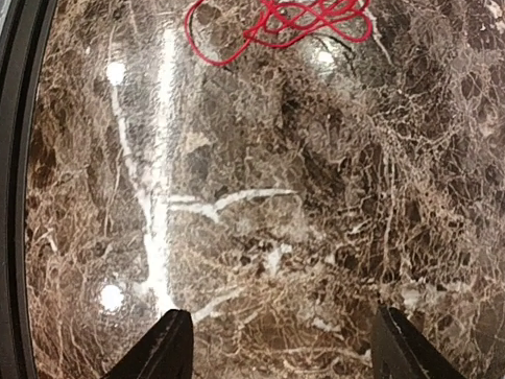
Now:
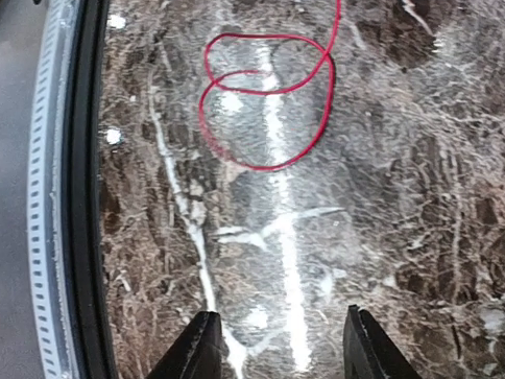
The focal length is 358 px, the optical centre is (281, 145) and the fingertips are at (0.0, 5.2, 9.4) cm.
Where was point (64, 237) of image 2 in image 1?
out of view
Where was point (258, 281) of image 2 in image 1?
[206, 250]
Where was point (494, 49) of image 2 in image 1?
[437, 88]
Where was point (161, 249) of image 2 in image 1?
[100, 209]
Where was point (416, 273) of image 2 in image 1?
[353, 254]
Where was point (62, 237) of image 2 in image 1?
out of view
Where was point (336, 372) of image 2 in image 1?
[274, 338]
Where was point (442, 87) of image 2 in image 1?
[392, 108]
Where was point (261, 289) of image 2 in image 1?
[208, 258]
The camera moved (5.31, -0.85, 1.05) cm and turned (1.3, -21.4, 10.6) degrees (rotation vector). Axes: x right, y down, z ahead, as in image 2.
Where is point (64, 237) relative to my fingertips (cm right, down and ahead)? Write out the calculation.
In image 1: out of view, so can't triangulate
Depth by eye ≈ 25.6 cm
Right of the camera ≈ -18.2 cm
Down from the camera ≈ 7.7 cm
Offset = (right, down, depth) − fingertips = (-18.2, 7.7, 25.6) − (0.0, 5.2, 9.4) = (-18.2, 2.5, 16.2) cm
Is that point where the fingertips would close? no
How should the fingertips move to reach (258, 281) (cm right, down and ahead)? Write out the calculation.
In image 1: (206, 250)
Lens distortion: small
Without the rotation = (206, 250) rotated by (-1.3, 21.4, -10.6) degrees = (362, 259)
Disparity in x = 362 − 258 = 104 px
Pixels from centre = 362 − 281 = 81 px
Depth = (focal length × move right − pixels from centre × move ahead) ÷ disparity = (358 × 5.31 − 81 × 1.05) ÷ 104 = (1900.98 − 85.05) ÷ 104 = 1815.93 ÷ 104 = 17.5 cm
Right of the camera ≈ -1.2 cm
Down from the camera ≈ 6.9 cm
Offset = (right, down, depth) − fingertips = (-1.2, 6.9, 17.5) − (0.0, 5.2, 9.4) = (-1.2, 1.7, 8.1) cm
Is that point where the fingertips would close? no
